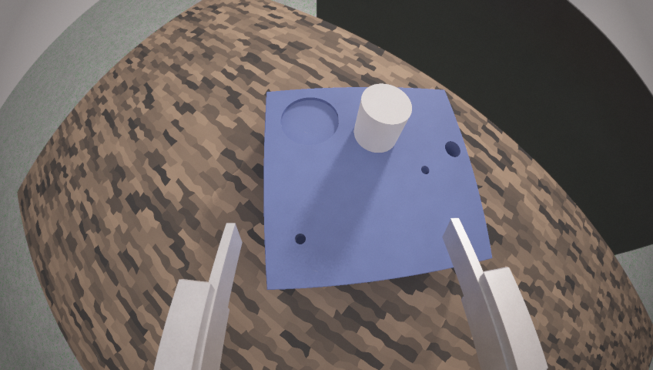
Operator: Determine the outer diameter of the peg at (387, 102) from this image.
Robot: 1.4 in
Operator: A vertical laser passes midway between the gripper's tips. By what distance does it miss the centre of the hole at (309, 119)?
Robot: 4.1 in
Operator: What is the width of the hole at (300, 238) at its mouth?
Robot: 0.3 in
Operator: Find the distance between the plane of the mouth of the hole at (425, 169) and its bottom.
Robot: 0.3 in
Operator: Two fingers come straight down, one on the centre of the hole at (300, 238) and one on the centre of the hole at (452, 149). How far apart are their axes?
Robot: 5.9 in
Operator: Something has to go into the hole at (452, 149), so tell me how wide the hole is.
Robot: 0.6 in
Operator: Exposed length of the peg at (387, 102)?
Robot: 1.6 in
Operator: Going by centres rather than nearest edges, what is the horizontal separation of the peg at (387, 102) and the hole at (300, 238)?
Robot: 4.1 in
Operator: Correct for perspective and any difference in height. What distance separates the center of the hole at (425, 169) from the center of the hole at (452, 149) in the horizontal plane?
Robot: 1.5 in
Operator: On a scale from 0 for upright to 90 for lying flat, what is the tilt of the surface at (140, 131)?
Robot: 90°
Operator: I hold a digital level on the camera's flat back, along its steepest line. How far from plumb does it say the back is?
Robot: 69°
